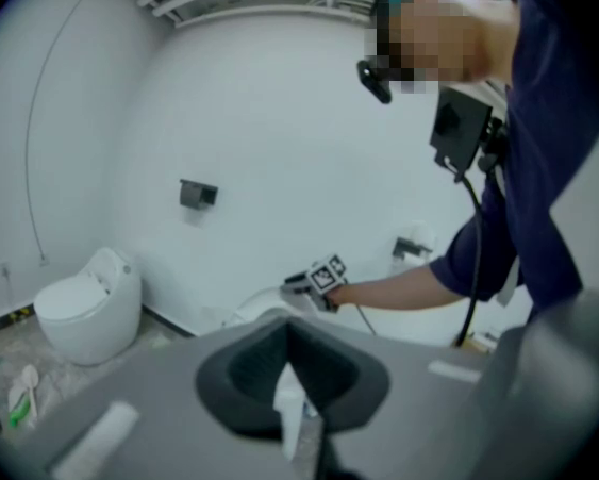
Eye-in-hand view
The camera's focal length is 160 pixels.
Depth of the point at (277, 301) from the viewer (centimetres)?

about 50.3 centimeters

Determine whether the point at (188, 263) or the point at (338, 109) is closer to the camera.

the point at (338, 109)

Estimate the camera's range to the point at (371, 210). (in centimetres)

about 74.1 centimeters

